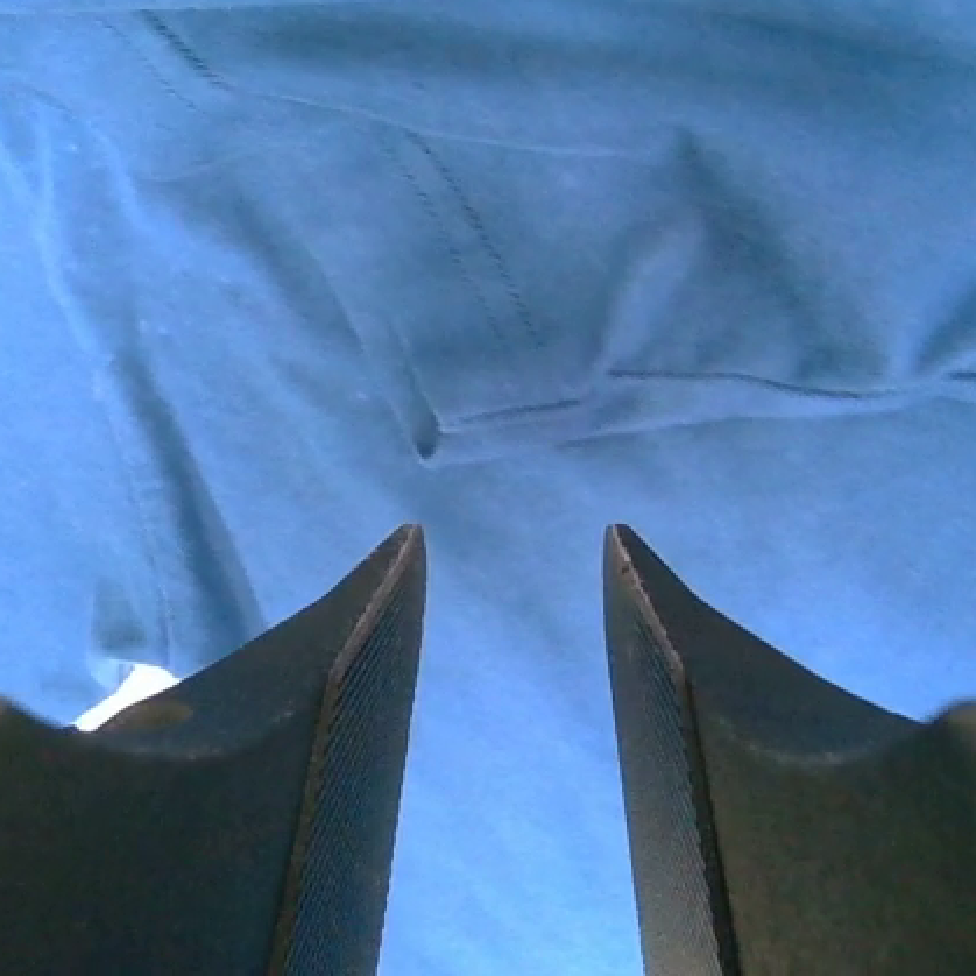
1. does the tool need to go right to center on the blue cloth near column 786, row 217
yes
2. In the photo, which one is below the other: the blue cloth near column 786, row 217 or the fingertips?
the fingertips
